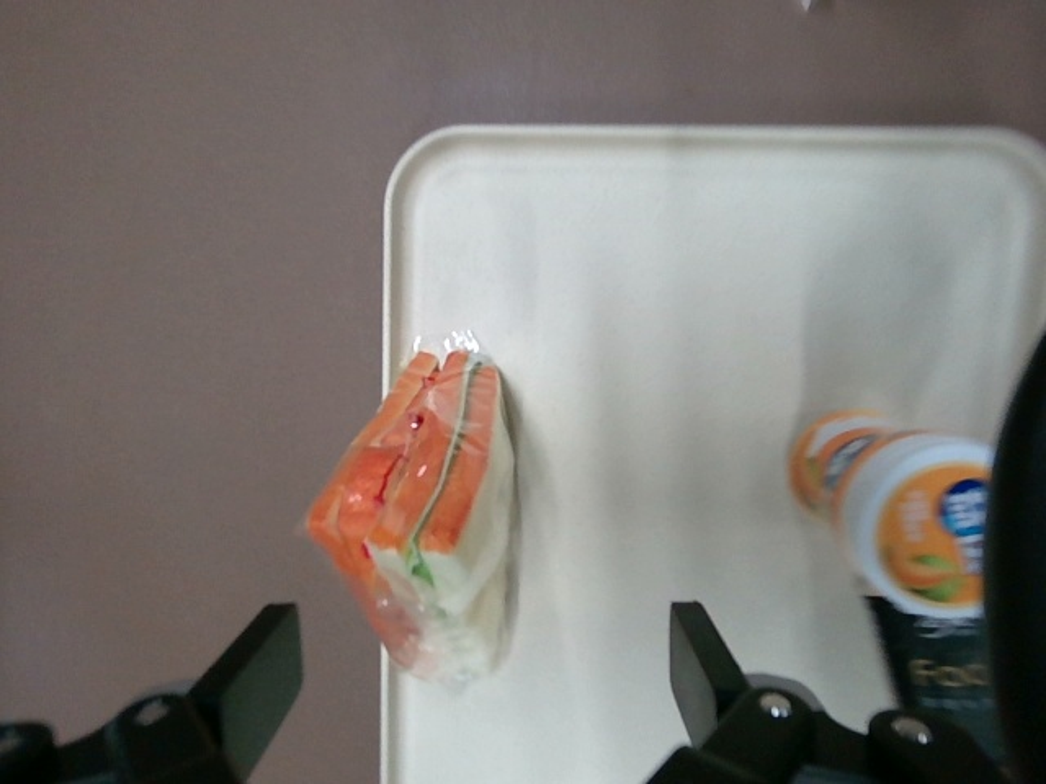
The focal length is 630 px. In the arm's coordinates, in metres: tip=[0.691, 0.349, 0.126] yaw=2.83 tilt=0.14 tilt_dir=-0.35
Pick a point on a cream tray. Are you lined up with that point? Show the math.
Cream tray: at (687, 311)
Where the gripper would land: (551, 476)
Offset right in the image ≈ 0.059 m
Offset up in the image ≈ 0.072 m
Image right, in the arm's axes = (cos(yaw), sin(yaw)) = (cos(2.83), sin(2.83)) = (-0.952, 0.307)
Image up, in the arm's axes = (-sin(yaw), cos(yaw)) = (-0.307, -0.952)
Move = offset right * image right + offset up * image up = 0.059 * (-0.952, 0.307) + 0.072 * (-0.307, -0.952) = (-0.078, -0.050) m
Goal = tip + move = (0.691, 0.349) + (-0.078, -0.050) = (0.613, 0.299) m
Length of the move = sqrt((-0.078)^2 + (-0.050)^2) = 0.093 m
Lined up (within 0.02 m)? 0.093 >= 0.02, so no
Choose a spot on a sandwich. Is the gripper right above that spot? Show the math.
Sandwich: at (429, 520)
Where the gripper would land: (551, 476)
Offset right in the image ≈ -0.026 m
Offset up in the image ≈ 0.011 m (measured parallel to the ground, though from here the point appears below the landing spot)
Image right, in the arm's axes = (cos(yaw), sin(yaw)) = (cos(2.83), sin(2.83)) = (-0.952, 0.307)
Image up, in the arm's axes = (-sin(yaw), cos(yaw)) = (-0.307, -0.952)
Move = offset right * image right + offset up * image up = -0.026 * (-0.952, 0.307) + 0.011 * (-0.307, -0.952) = (0.021, -0.018) m
Goal = tip + move = (0.691, 0.349) + (0.021, -0.018) = (0.712, 0.331) m
Length of the move = sqrt(0.021^2 + (-0.018)^2) = 0.028 m
Lined up (within 0.02 m)? 0.028 >= 0.02, so no
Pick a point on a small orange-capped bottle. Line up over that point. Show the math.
Small orange-capped bottle: at (907, 523)
Where the gripper would land: (551, 476)
Offset right in the image ≈ 0.115 m
Offset up in the image ≈ 0.009 m (measured parallel to the ground, though from here the point appears below the landing spot)
Image right, in the arm's axes = (cos(yaw), sin(yaw)) = (cos(2.83), sin(2.83)) = (-0.952, 0.307)
Image up, in the arm's axes = (-sin(yaw), cos(yaw)) = (-0.307, -0.952)
Move = offset right * image right + offset up * image up = 0.115 * (-0.952, 0.307) + 0.009 * (-0.307, -0.952) = (-0.112, 0.027) m
Goal = tip + move = (0.691, 0.349) + (-0.112, 0.027) = (0.579, 0.376) m
Length of the move = sqrt((-0.112)^2 + 0.027^2) = 0.115 m
Lined up to begin with (within 0.02 m)? 0.115 >= 0.02, so no
